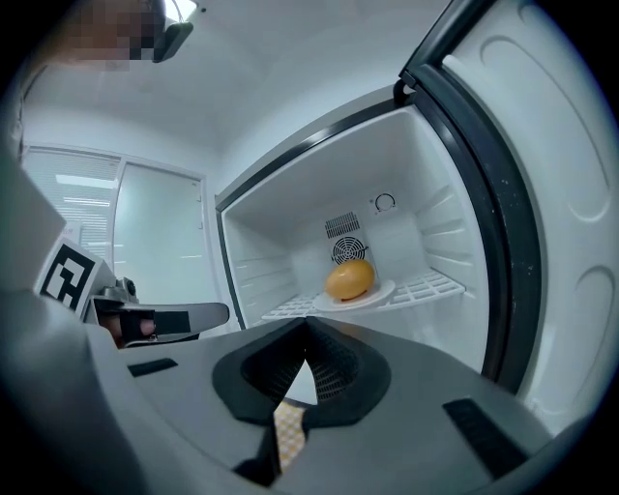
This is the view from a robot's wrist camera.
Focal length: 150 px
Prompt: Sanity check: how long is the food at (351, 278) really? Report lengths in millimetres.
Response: 90 millimetres

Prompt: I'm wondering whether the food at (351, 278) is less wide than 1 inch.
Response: no

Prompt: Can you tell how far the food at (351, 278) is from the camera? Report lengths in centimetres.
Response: 22.9 centimetres

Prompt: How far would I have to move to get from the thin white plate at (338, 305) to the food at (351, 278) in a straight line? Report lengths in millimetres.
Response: 51 millimetres

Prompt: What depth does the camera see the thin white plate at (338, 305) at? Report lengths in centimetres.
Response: 23.5 centimetres

